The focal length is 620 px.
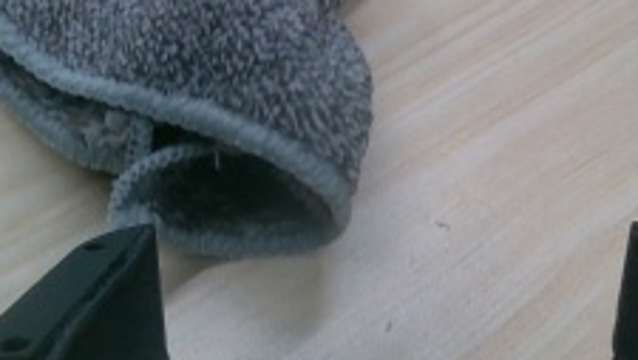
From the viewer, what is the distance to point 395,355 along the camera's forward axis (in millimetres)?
138

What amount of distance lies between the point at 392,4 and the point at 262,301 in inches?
4.43

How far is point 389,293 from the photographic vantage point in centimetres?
14.6

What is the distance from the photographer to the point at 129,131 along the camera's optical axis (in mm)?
127

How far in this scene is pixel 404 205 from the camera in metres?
0.161

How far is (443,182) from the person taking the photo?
0.166 metres

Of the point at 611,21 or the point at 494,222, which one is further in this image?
the point at 611,21

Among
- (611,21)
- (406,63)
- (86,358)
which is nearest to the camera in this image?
(86,358)

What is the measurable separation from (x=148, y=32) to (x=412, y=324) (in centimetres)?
8.6

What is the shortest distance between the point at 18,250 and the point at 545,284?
128 millimetres

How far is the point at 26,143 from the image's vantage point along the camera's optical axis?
160 mm

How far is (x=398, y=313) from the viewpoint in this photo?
0.144 metres

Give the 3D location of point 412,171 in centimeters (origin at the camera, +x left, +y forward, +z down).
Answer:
(-2.5, 16.8, -0.2)

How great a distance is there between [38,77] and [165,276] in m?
0.057

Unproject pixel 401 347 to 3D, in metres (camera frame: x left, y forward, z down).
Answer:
(-0.019, 0.139, 0.039)

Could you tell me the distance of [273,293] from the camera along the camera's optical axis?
0.143 metres

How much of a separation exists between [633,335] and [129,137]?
99mm

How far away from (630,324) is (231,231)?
8.8cm

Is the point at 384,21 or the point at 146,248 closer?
the point at 146,248

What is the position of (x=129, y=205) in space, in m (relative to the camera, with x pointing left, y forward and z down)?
(0.038, 0.123, 0.005)

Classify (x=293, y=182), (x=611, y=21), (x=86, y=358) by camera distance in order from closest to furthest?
(x=86, y=358)
(x=293, y=182)
(x=611, y=21)

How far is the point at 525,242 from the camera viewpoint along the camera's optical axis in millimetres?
159

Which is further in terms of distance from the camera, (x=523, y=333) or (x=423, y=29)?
(x=423, y=29)
